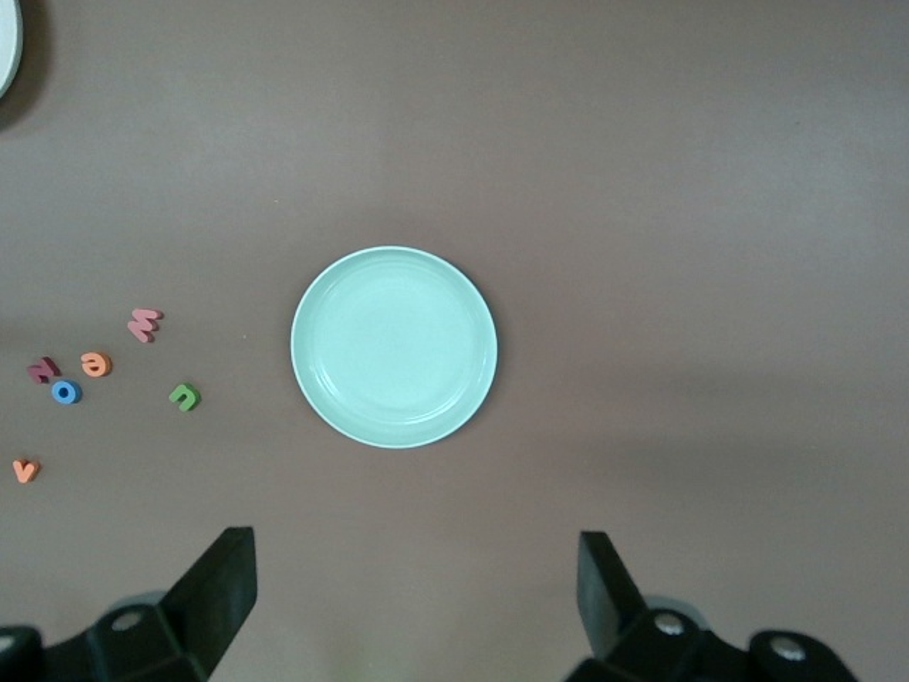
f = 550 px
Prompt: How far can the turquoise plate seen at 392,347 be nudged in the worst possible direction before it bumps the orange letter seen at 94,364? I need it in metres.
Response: 0.199 m

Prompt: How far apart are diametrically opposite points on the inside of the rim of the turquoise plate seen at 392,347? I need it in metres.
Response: 0.184 m

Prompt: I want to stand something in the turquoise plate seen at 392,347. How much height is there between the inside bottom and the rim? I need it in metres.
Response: 0.018 m

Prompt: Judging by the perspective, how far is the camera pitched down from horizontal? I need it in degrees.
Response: 78 deg

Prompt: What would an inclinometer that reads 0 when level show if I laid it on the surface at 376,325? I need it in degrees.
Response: 1 deg

